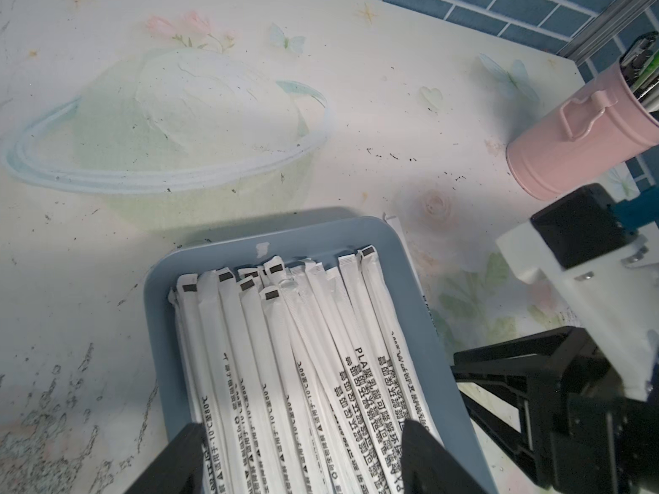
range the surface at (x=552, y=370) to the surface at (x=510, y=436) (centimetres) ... 5
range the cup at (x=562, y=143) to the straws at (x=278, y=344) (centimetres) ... 37
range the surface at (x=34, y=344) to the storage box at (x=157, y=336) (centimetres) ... 7
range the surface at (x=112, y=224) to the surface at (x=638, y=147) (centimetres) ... 49
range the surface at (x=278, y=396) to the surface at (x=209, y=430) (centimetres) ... 5
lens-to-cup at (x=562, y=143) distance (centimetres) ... 35
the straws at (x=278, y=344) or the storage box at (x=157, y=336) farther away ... straws
